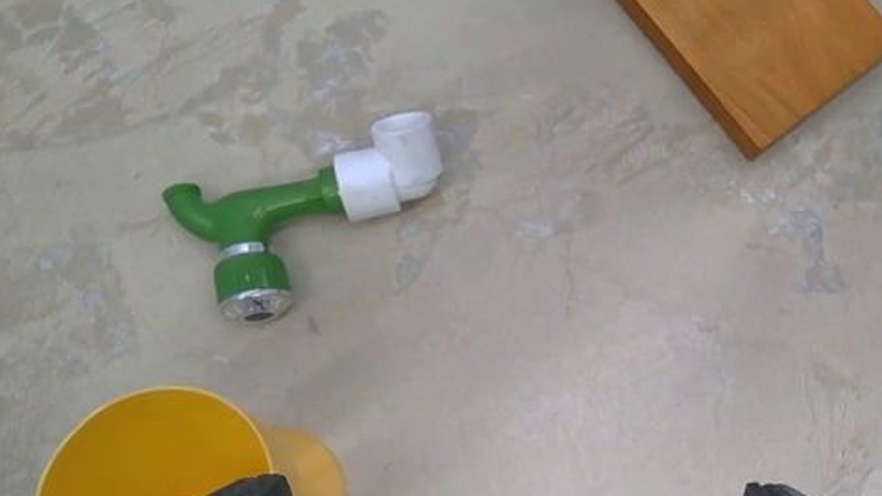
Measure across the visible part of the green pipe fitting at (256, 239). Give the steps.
Actual size: about 7.2 cm
Opposite edges: (251, 189), (266, 319)
Apparent size = sqrt((266 - 251)^2 + (319 - 189)^2) = 131 px
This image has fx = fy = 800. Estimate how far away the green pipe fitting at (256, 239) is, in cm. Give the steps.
Depth = focal length * actual size / apparent size = 800 * 7.2 / 131 = 44.0 cm
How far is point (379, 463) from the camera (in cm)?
44.4
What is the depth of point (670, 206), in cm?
47.9
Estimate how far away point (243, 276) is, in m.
0.41
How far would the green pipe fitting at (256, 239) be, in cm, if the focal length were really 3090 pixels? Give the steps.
Depth = focal length * actual size / apparent size = 3090 * 7.2 / 131 = 169.8 cm
